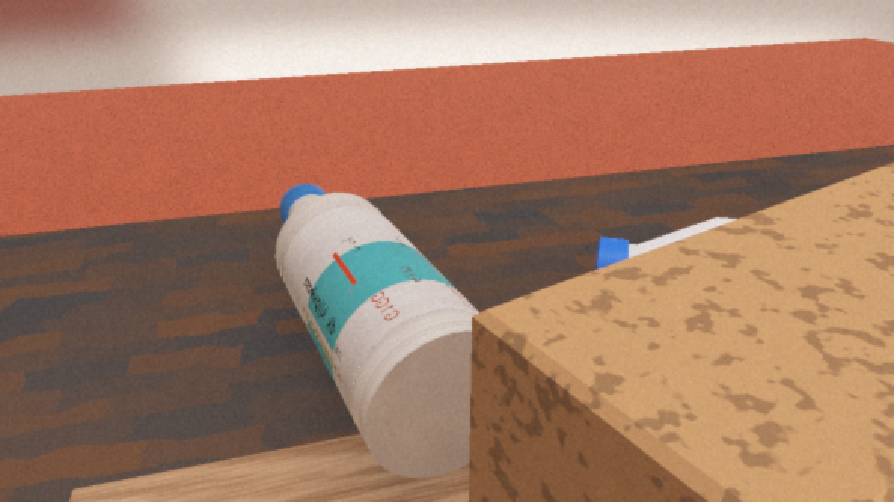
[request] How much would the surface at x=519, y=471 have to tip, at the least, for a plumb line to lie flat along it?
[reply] 0 degrees.
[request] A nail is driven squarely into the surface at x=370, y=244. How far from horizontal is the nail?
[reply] 89 degrees.
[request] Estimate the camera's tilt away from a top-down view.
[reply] 63 degrees.
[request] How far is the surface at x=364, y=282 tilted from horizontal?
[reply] 24 degrees.
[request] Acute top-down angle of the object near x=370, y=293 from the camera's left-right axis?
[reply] 64 degrees.
